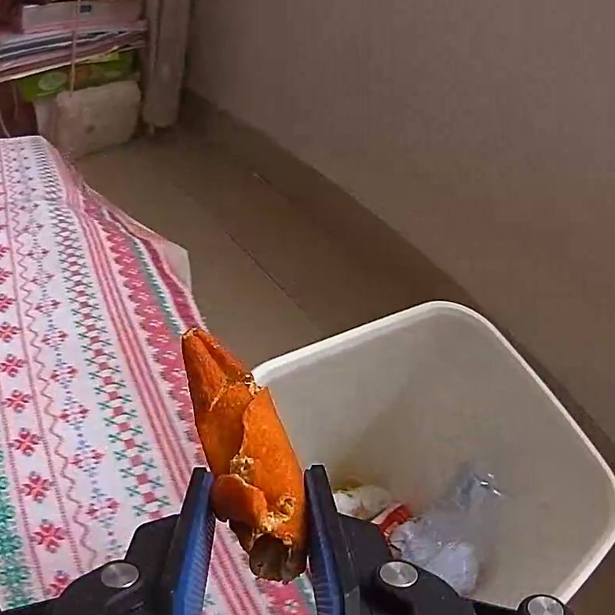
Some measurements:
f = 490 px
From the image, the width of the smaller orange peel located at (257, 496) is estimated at 2.2 centimetres.
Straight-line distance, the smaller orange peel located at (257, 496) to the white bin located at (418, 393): 34.4 centimetres.
